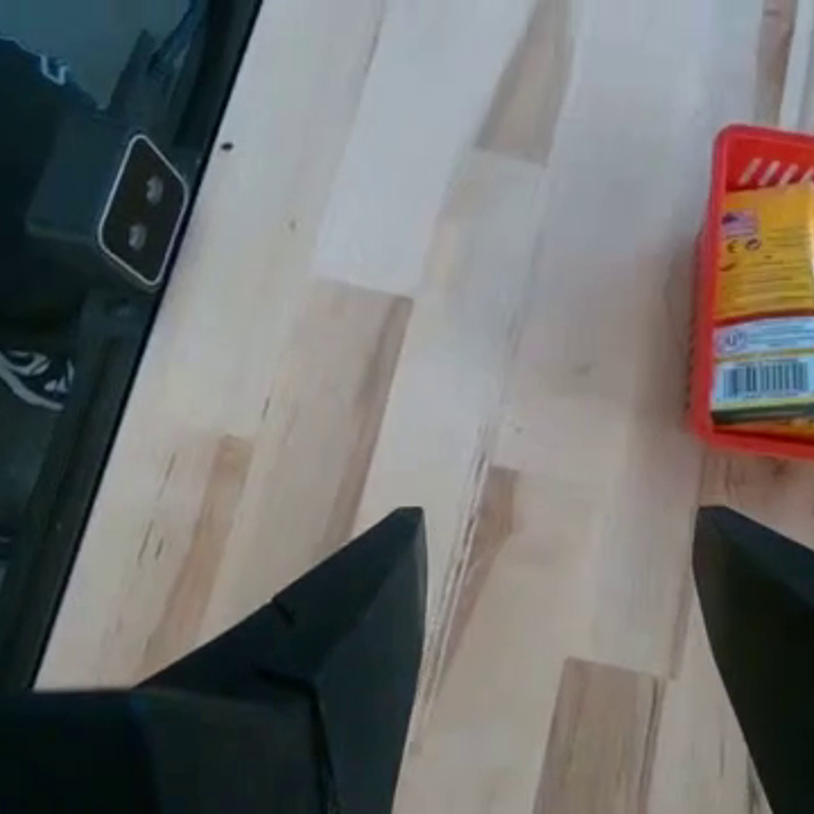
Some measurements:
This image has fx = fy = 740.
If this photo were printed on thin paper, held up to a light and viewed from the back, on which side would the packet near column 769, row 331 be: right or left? left
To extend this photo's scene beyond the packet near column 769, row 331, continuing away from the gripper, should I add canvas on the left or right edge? right
